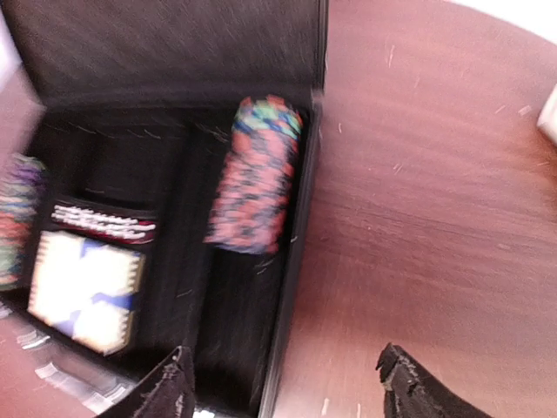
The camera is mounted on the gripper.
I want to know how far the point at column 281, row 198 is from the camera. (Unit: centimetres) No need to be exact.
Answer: Looks like 16 cm.
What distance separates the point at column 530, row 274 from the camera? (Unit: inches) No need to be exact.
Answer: Looks like 6 in.
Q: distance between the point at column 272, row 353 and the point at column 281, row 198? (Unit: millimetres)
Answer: Straight line: 84 mm.
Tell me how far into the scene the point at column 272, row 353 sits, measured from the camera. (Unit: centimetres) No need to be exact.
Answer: Roughly 14 cm from the viewpoint.
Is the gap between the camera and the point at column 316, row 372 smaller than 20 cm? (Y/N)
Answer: Y
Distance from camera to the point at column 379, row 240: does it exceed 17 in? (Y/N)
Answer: N
